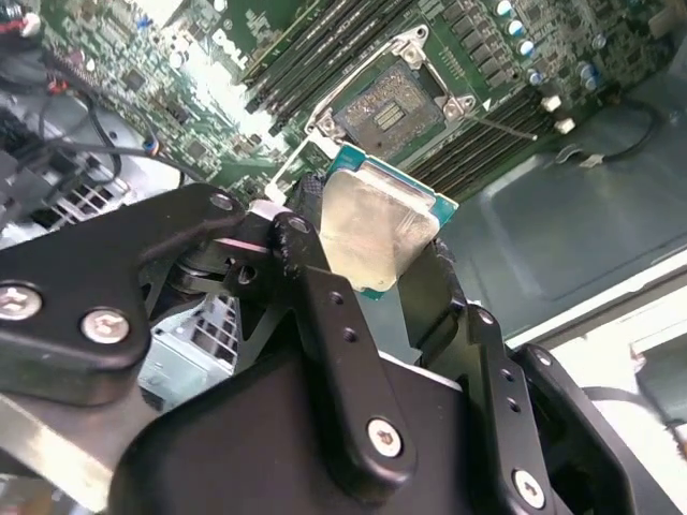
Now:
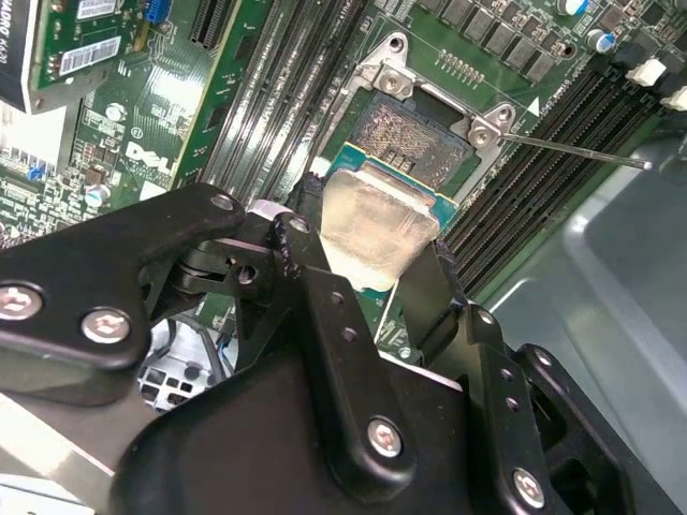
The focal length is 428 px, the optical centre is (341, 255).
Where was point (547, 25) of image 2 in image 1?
[508, 56]
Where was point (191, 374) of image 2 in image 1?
hidden
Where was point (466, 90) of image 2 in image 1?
[451, 78]
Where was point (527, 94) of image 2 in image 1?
[485, 94]
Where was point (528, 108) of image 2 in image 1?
[483, 104]
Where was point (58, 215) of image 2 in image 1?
[135, 64]
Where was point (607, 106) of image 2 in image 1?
[526, 118]
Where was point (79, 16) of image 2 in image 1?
out of view
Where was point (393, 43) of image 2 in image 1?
[419, 31]
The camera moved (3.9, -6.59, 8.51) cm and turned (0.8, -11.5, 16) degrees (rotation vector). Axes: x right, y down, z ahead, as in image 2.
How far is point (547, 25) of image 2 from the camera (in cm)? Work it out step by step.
Same point in image 1: (508, 56)
Lens distortion: small
Without the rotation = (508, 56) rotated by (-0.8, 11.5, -16) degrees = (545, -9)
Disparity in y = -9 - 25 = -34 px
Pixels from centre = -9 - 255 = -264 px
Depth = (focal length * move down - pixels from centre * move ahead) / disparity = (428 * (-6.59) - (-264) * 8.51) / (-34) = (-2820.52 - (-2246.64)) / (-34) = -573.88 / (-34) = 16.9 cm
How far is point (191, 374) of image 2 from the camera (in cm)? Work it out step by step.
Same point in image 1: hidden, so can't triangulate
Depth by eye: about 30.0 cm
